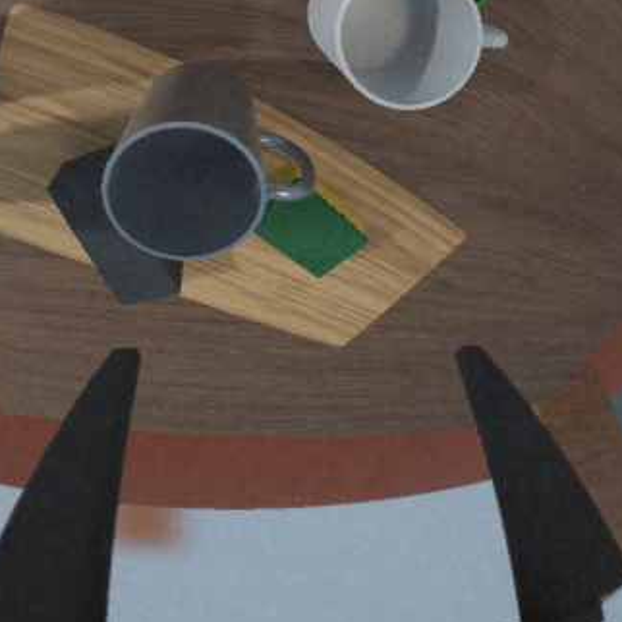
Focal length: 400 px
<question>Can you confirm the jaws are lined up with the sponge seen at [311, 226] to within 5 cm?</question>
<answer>no</answer>
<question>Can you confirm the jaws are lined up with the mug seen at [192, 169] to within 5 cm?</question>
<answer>no</answer>
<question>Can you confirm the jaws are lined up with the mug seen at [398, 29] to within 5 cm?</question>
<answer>no</answer>
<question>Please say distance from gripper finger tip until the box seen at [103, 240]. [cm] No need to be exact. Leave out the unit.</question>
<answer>25</answer>
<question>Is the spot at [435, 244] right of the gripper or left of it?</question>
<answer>right</answer>
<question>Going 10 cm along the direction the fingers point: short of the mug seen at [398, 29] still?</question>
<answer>yes</answer>
